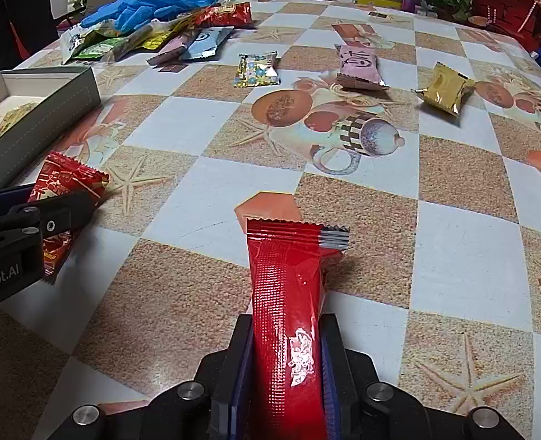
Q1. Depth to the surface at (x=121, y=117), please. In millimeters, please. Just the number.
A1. 238

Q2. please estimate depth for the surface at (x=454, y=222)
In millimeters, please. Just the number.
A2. 156

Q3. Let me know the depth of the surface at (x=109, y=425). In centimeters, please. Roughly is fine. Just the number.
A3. 6

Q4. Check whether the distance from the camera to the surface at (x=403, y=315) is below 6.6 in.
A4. Yes

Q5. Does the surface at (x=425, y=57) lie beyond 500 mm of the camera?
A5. No

